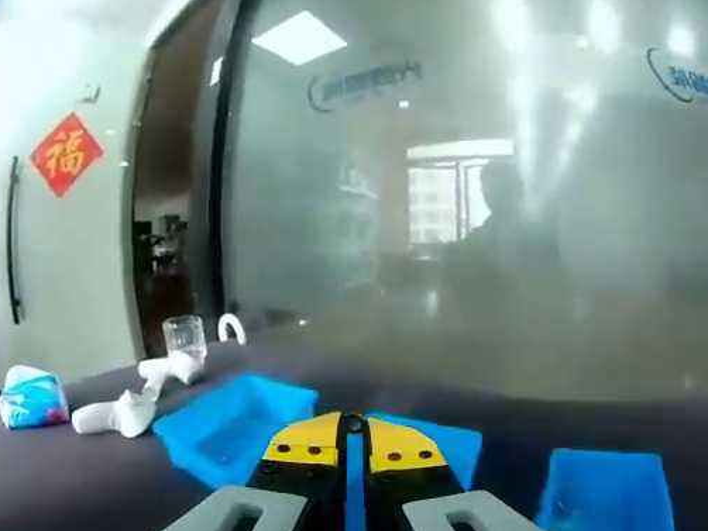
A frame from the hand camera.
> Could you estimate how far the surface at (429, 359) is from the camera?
46.5cm
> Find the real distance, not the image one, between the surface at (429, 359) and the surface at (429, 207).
24.5cm
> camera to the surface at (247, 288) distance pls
69.9cm
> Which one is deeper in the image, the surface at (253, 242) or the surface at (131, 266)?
The surface at (131, 266)
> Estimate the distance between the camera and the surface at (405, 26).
40.0cm
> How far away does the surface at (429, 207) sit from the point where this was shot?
43.4cm
